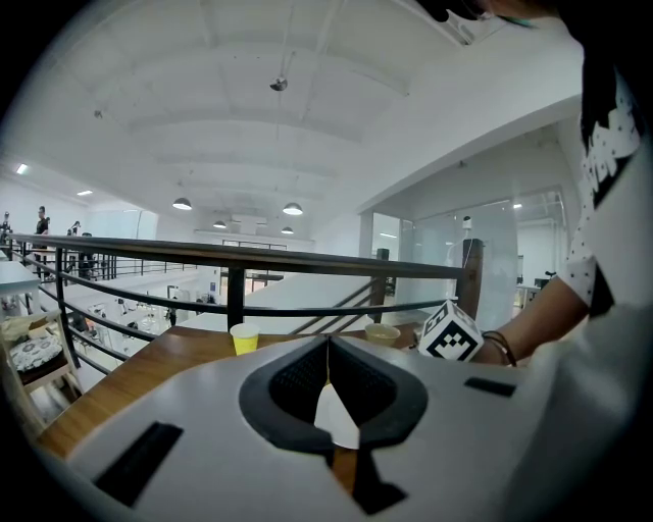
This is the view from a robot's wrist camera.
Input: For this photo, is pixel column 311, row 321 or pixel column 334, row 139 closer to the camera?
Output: pixel column 311, row 321
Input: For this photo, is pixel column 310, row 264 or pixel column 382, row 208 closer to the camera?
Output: pixel column 310, row 264
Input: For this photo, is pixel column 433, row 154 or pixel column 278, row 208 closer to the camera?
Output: pixel column 433, row 154
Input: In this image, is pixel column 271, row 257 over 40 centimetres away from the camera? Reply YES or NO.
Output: YES
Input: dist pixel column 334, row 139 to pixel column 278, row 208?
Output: 286 centimetres
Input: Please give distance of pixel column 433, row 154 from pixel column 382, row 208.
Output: 221 centimetres
